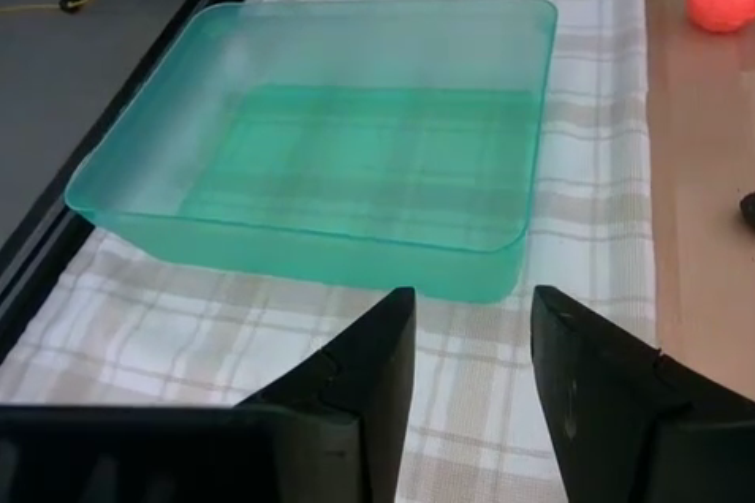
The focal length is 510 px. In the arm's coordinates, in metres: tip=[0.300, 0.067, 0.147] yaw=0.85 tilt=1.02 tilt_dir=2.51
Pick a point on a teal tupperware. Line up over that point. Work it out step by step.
Teal tupperware: at (345, 155)
Where the gripper would land: (505, 473)
Gap right in the picture ≈ -0.090 m
Gap up in the picture ≈ 0.203 m
Picture right, in the arm's axes = (cos(yaw), sin(yaw)) = (cos(0.85), sin(0.85)) = (0.660, 0.751)
Picture up, in the arm's axes = (-sin(yaw), cos(yaw)) = (-0.751, 0.660)
Move = gap right × picture right + gap up × picture up = -0.090 × (0.660, 0.751) + 0.203 × (-0.751, 0.660) = (-0.212, 0.066) m
Goal = tip + move = (0.300, 0.067) + (-0.212, 0.066) = (0.088, 0.133) m
Distance to move = √((-0.212)² + 0.066²) = 0.222 m
Lined up before moving (within 0.02 m)? 0.222 ≥ 0.02, so no
